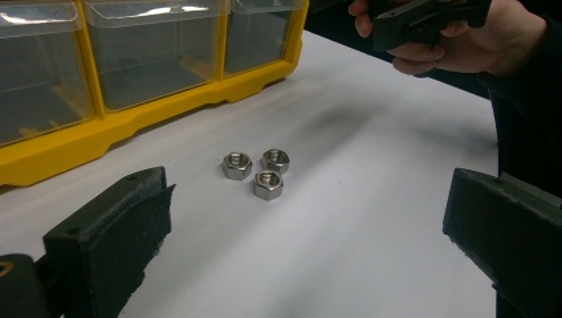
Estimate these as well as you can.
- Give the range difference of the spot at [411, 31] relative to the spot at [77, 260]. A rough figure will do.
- 131 mm.
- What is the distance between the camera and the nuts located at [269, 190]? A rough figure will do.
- 213 mm.
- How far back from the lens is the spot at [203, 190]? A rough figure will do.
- 215 mm.
